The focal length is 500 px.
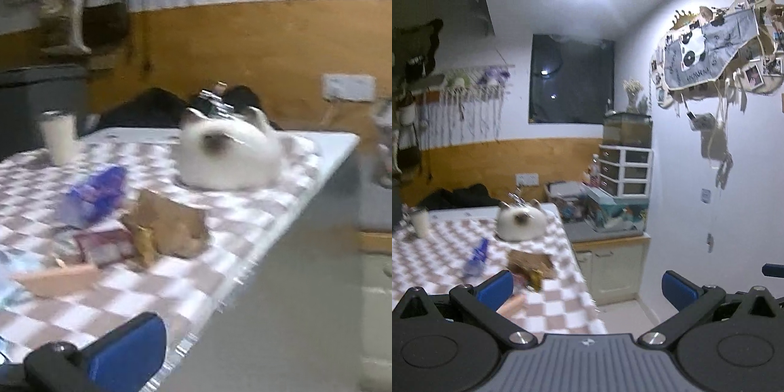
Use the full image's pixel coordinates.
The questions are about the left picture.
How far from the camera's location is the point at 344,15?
62.56 inches

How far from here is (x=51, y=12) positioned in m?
2.047

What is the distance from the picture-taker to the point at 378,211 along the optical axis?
3.923 ft

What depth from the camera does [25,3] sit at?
86.93 inches

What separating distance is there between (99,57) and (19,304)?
170.8cm

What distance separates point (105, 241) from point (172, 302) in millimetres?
139

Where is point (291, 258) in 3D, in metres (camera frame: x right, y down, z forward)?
(0.127, 0.084, 0.662)

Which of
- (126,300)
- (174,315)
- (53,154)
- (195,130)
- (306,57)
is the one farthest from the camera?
(306,57)

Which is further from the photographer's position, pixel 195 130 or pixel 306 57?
pixel 306 57

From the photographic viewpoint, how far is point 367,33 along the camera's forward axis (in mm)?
1567

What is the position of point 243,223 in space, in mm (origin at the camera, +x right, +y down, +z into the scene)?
(61, 36, 651)

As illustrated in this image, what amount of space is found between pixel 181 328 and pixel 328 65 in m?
1.435

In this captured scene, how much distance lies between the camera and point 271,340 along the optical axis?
0.599 metres

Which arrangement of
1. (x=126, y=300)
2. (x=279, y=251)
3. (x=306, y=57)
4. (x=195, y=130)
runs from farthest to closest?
(x=306, y=57) > (x=195, y=130) > (x=279, y=251) > (x=126, y=300)

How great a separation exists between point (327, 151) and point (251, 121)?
0.746ft

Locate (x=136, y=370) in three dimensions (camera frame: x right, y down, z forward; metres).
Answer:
(-0.016, 0.042, 0.118)

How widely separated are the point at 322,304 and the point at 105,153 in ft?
1.827

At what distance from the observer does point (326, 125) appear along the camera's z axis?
5.637ft

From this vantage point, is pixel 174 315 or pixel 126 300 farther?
pixel 126 300

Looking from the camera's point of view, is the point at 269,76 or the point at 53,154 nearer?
the point at 53,154

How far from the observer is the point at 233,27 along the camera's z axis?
1.783 metres

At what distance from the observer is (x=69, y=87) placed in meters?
2.028

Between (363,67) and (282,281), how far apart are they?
3.957 ft
